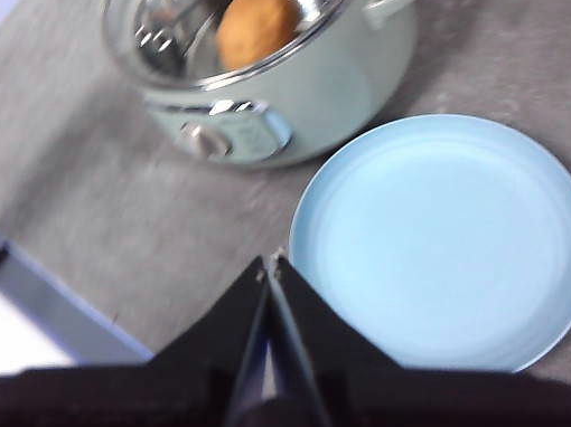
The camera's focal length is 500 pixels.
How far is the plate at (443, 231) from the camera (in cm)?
34.3
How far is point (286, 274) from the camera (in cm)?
11.7
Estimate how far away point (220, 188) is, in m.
0.478
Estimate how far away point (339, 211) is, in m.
0.410
